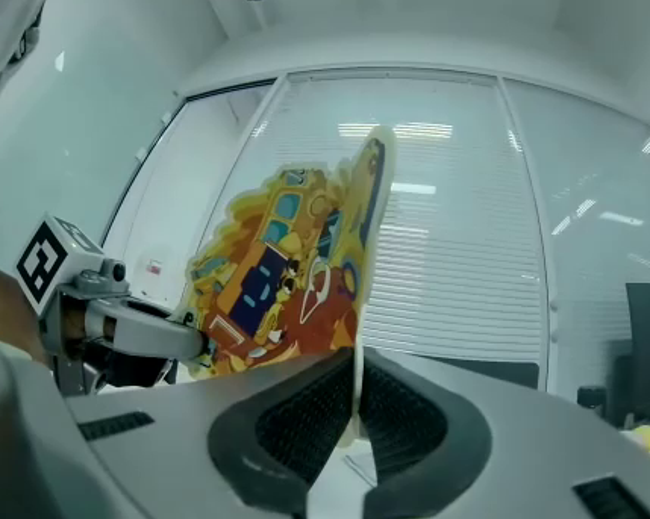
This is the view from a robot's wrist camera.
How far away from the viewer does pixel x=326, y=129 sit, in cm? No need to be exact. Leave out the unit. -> 94
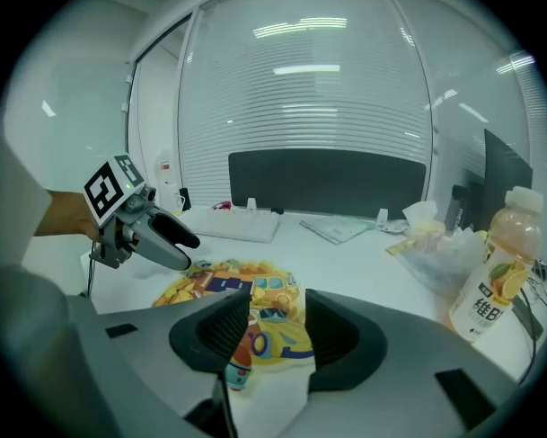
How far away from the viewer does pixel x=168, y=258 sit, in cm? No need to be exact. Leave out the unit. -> 15
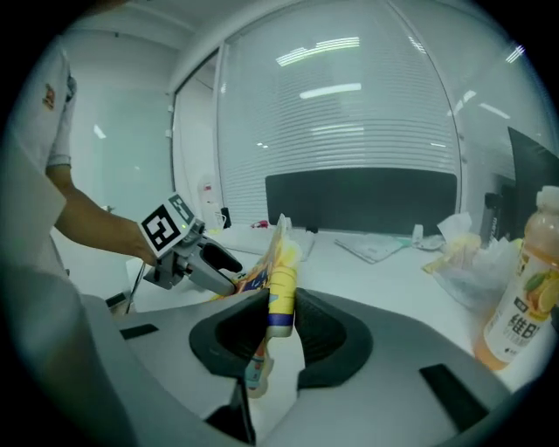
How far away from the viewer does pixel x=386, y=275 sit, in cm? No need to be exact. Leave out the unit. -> 23
